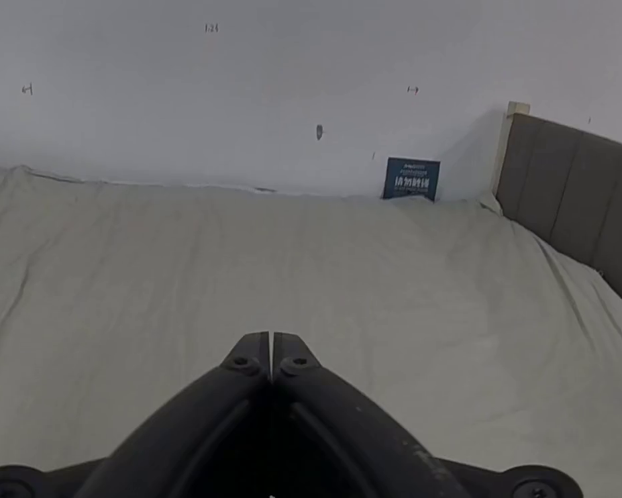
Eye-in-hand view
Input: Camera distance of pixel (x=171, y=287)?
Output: Approximately 0.591 meters
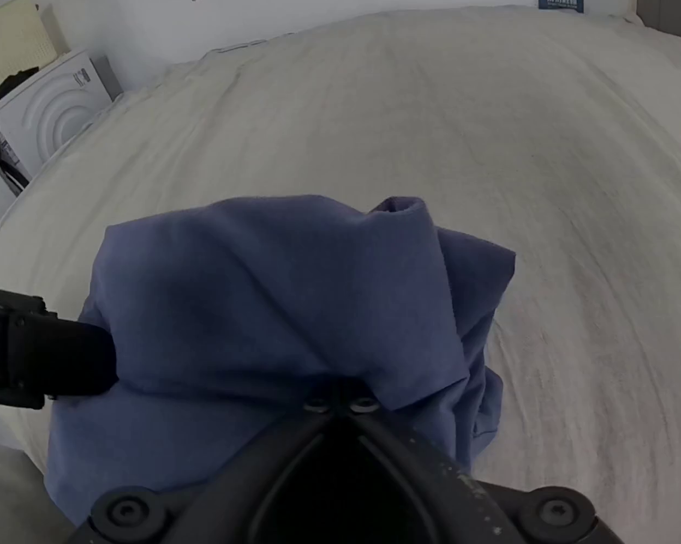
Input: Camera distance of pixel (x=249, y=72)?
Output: Approximately 0.457 meters
